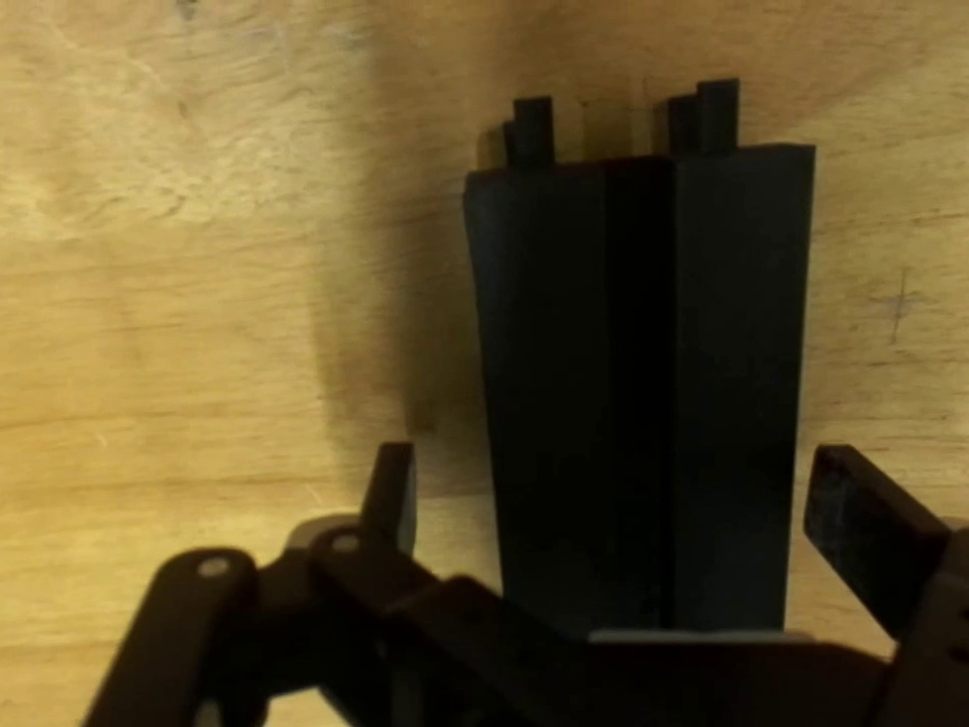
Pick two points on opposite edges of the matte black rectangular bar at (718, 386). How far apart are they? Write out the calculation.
Physical size ≈ 2.5 cm
Opposite edges: (676, 386), (798, 388)
Size in pixels = √((798 - 676)² + (388 - 386)²) = 122 px
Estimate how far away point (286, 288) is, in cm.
17.4
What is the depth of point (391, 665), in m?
0.097
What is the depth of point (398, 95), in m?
0.159
